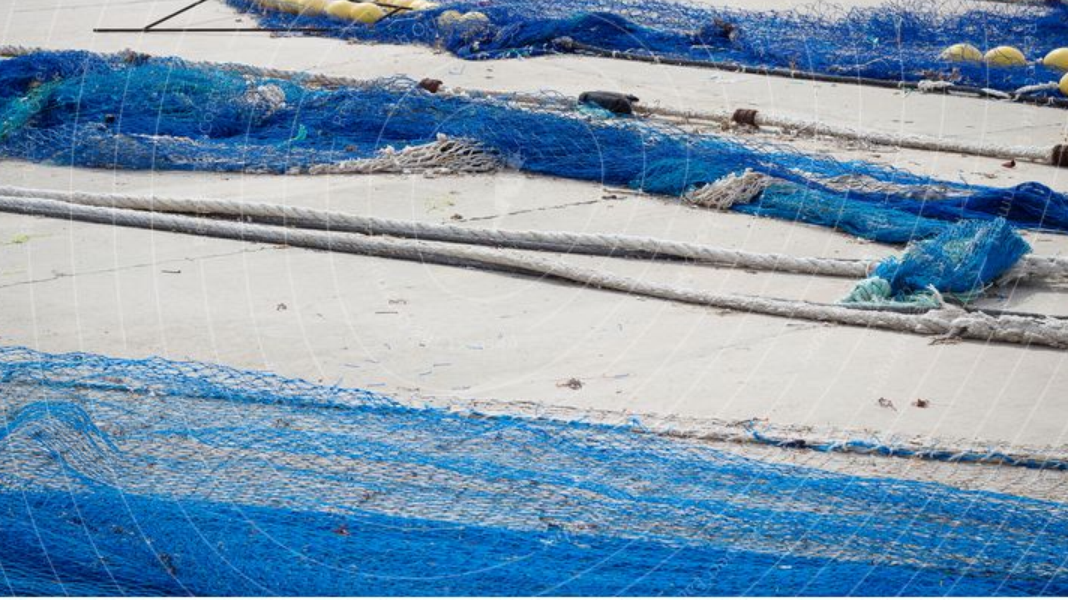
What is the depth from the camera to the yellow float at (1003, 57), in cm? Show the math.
Opposite edges: (983, 58), (1026, 58)
Actual span across the view ≈ 22.2 cm
Span in pixels = 1026 − 983 = 43 px
Focal length ≈ 1670 px
Distance from the camera = focal length × actual span ÷ span in pixels = 1670 × 22.2 ÷ 43 = 862.2 cm
